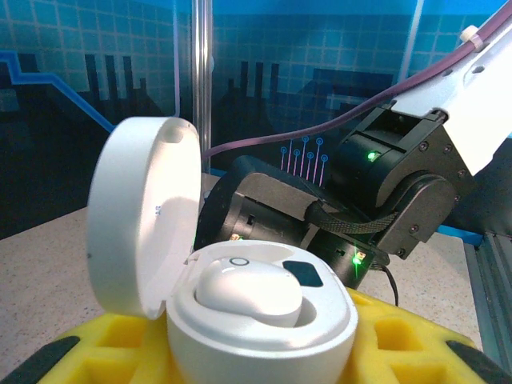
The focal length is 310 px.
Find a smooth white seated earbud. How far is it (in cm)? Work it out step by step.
Location: (258, 290)
Endpoints: (200, 275), (301, 302)
Size in the image = √((301 - 200)² + (302 - 275)²) = 105 px
Actual size ≈ 2.1 cm
Distance from the camera = focal length × actual size / size in the image = 310 × 2.1 / 105 = 6.2 cm
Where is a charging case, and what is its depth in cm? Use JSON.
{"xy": [132, 187], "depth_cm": 4.6}
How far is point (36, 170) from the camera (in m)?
0.544
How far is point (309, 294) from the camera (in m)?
0.066
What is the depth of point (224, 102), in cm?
85.6
